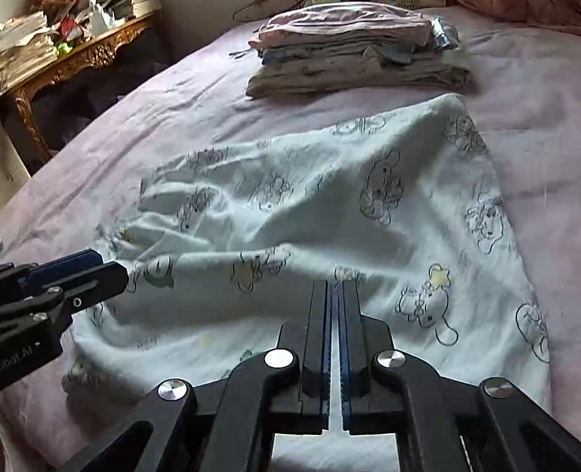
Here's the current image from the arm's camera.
Work out how far pixel (x=517, y=99) is from the camera's viewpoint.
The camera sees pixel (x=517, y=99) at a depth of 35.6 cm.
Is pixel (x=230, y=39) nearer to the camera than pixel (x=287, y=211), or the other way round?
Comparing pixel (x=287, y=211) and pixel (x=230, y=39), the smaller distance from the camera belongs to pixel (x=287, y=211).
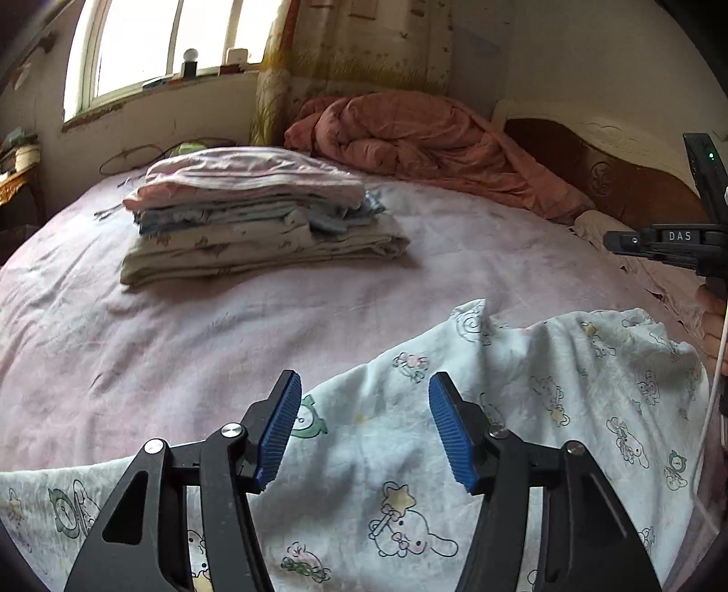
Work out how far pixel (x=564, y=384) is from the camera's viewpoint.
The camera sees pixel (x=564, y=384) at a depth of 19.4 cm.
Is pixel (x=218, y=91) nearer to the camera than pixel (x=540, y=303), or the other way round?
Comparing pixel (x=540, y=303) and pixel (x=218, y=91), the smaller distance from the camera belongs to pixel (x=540, y=303).
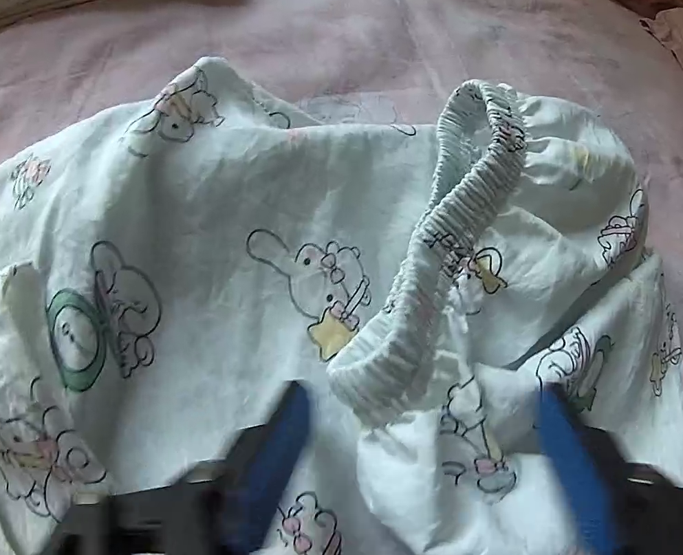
Work out how far pixel (x=159, y=271) is from the camera's viewpoint.
The camera sees pixel (x=159, y=271) at a depth of 13.4 cm.
Is pixel (x=383, y=456) nearer to the camera than pixel (x=655, y=379), or the other way round?
Comparing pixel (x=655, y=379) and pixel (x=383, y=456), the smaller distance from the camera belongs to pixel (x=383, y=456).
